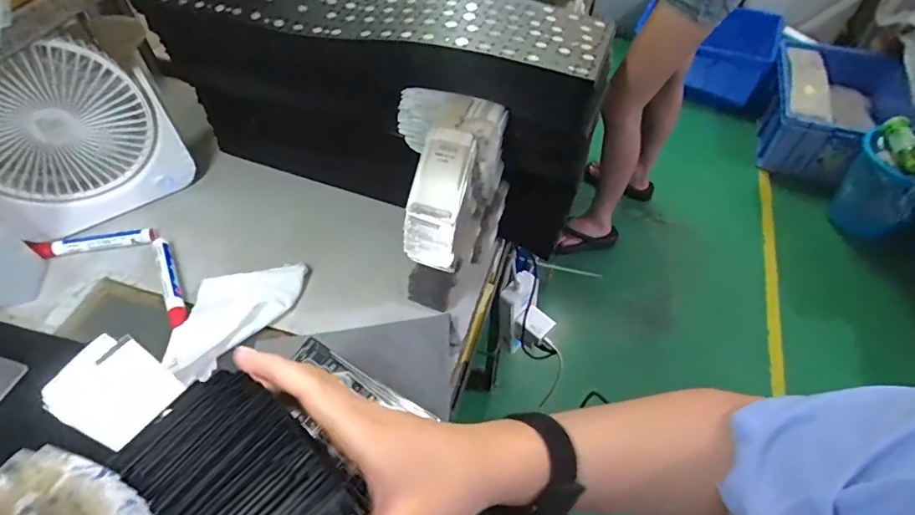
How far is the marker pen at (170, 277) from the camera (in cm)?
49.4
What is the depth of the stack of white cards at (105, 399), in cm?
33.4
